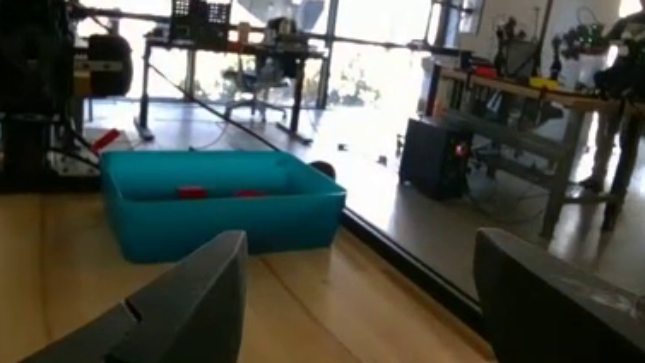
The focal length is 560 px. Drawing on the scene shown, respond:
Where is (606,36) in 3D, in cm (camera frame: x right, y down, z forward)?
(167.9, -85.5, 325.9)

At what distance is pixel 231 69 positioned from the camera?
432.1cm

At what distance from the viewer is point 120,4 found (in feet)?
13.344

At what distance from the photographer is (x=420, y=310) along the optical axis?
53.5cm

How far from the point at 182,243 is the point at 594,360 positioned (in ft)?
1.696

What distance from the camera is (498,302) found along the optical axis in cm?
10.0

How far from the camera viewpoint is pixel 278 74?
14.552 ft

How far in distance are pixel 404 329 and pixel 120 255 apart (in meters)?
0.287

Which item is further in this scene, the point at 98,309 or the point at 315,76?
the point at 315,76

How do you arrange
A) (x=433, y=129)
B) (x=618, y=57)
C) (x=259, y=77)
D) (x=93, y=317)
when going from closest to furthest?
(x=93, y=317), (x=618, y=57), (x=433, y=129), (x=259, y=77)

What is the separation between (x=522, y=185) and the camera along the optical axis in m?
4.123

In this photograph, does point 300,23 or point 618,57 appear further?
point 300,23

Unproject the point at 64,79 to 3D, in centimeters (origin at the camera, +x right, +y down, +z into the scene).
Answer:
(-24.9, -9.8, 53.3)

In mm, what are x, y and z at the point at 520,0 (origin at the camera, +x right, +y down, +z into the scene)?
(1657, -1508, 4606)

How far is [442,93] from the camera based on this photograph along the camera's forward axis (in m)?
4.190

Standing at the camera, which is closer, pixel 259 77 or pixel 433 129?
pixel 433 129

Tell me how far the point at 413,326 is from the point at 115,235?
0.331 meters

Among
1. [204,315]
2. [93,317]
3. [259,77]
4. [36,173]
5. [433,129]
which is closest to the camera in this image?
[204,315]

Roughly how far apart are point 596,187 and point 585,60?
31.56 inches

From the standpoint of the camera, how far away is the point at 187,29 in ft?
12.725

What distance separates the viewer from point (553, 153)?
3231 millimetres

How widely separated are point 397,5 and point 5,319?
480.9 cm

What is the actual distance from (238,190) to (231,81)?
12.276 feet
